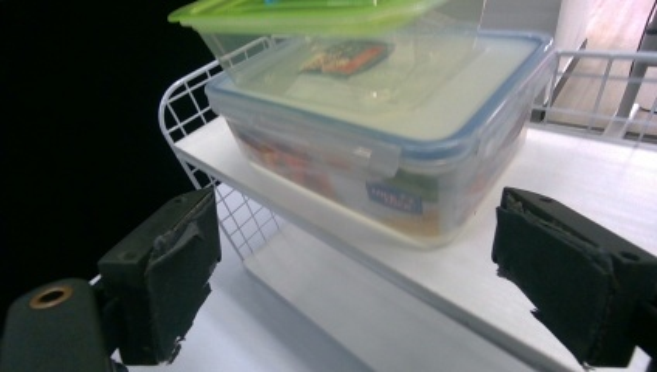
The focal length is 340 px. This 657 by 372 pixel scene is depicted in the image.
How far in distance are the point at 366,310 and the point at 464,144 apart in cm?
26.8

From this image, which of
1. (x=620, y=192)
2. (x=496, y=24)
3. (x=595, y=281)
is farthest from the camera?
(x=496, y=24)

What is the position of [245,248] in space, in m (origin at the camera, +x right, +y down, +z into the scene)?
(-0.116, 0.088, 0.481)

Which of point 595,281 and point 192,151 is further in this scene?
point 192,151

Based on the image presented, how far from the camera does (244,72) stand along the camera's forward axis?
0.22 meters

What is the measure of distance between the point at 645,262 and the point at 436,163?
7.8cm

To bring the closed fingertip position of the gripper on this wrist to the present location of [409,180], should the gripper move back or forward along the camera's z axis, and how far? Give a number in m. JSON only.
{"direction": "forward", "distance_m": 0.036}

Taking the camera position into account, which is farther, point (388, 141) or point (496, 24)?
point (496, 24)

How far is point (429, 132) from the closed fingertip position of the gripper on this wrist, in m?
0.05

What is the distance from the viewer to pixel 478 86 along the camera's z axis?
0.15m

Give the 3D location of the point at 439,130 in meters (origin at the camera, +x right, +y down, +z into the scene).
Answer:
(0.046, -0.023, 0.136)

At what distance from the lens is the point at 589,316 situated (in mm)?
67

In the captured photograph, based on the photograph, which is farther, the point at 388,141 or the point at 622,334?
the point at 388,141

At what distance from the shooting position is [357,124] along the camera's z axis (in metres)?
0.15

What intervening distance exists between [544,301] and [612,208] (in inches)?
5.17

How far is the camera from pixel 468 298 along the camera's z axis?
14.8cm

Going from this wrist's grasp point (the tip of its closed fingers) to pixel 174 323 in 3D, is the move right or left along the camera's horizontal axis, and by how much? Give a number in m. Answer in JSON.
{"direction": "left", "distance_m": 0.044}

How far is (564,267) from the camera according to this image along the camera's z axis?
0.07 metres

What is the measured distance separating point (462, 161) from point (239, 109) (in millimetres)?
138

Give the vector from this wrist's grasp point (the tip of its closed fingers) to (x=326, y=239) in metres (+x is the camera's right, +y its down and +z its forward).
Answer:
(-0.010, 0.024, 0.093)

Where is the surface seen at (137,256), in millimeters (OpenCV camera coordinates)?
(-37, 14, 66)

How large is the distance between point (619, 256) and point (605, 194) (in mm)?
148

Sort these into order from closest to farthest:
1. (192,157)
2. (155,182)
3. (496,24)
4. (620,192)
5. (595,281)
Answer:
(595,281)
(620,192)
(192,157)
(155,182)
(496,24)

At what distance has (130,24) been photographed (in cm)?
80.8

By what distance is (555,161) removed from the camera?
0.658 ft

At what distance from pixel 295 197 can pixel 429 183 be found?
10.6cm

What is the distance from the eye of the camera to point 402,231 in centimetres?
17.8
